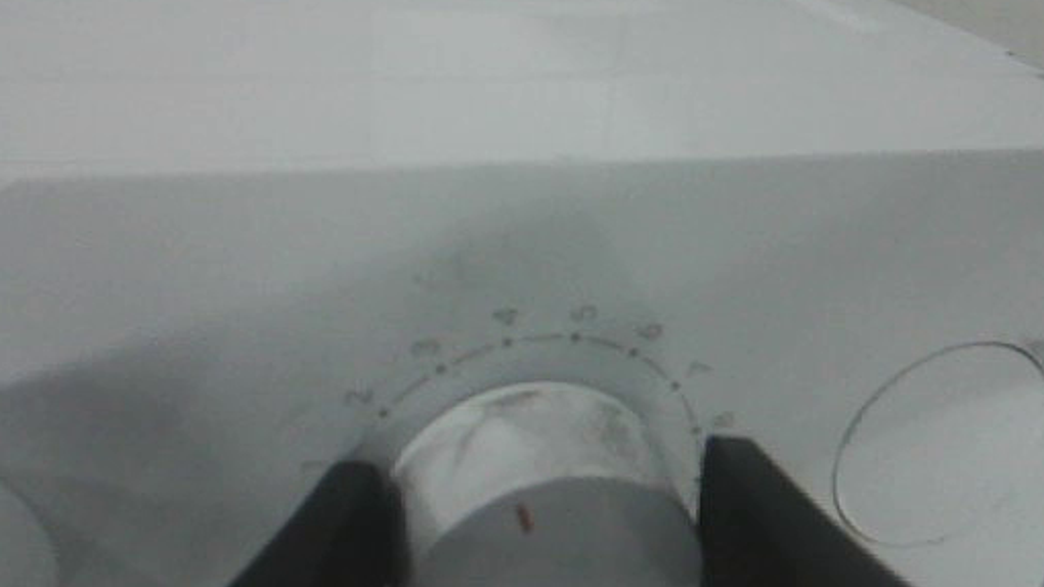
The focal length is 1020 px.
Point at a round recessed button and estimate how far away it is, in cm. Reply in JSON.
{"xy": [942, 440], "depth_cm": 14.3}
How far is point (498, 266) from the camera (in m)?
0.11
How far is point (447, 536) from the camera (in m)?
0.11
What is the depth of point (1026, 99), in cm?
14.8
